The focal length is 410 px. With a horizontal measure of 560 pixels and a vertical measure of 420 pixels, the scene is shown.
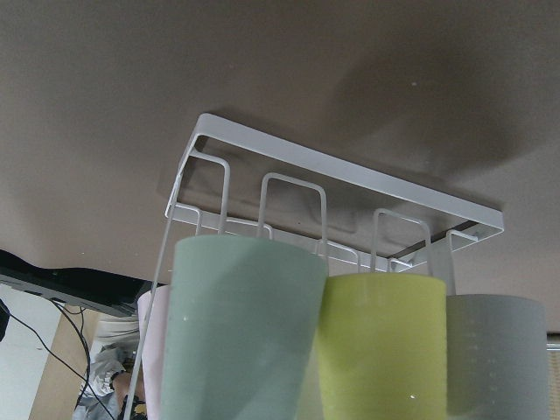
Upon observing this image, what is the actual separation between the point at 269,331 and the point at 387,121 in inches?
5.02

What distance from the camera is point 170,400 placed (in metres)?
0.17

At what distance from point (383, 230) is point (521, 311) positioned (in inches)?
5.40

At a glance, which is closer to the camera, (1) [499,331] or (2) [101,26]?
(2) [101,26]

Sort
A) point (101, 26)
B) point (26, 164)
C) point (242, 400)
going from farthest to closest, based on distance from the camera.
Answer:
1. point (26, 164)
2. point (101, 26)
3. point (242, 400)

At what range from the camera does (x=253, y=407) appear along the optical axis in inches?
6.15

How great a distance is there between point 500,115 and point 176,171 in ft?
0.67

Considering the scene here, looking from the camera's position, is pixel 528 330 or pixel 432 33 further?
pixel 528 330

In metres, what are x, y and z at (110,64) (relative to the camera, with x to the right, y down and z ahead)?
(-0.085, -0.074, 0.203)

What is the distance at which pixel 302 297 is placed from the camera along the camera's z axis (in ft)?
0.57

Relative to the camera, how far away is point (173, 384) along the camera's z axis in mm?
167

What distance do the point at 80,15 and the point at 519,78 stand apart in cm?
19.7

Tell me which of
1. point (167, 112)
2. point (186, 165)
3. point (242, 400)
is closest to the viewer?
point (242, 400)

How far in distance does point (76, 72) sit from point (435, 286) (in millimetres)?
213

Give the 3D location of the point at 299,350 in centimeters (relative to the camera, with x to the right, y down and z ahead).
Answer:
(0.8, 5.9, 17.3)

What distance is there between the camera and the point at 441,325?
0.661 ft

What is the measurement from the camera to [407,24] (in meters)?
0.16

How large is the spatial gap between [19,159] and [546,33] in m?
0.33

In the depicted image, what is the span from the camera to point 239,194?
314 millimetres

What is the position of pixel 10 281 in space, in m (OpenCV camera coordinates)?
(-0.382, 0.098, 0.575)

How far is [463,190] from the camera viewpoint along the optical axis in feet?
0.90

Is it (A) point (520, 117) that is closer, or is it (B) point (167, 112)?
(A) point (520, 117)

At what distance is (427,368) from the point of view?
188 millimetres
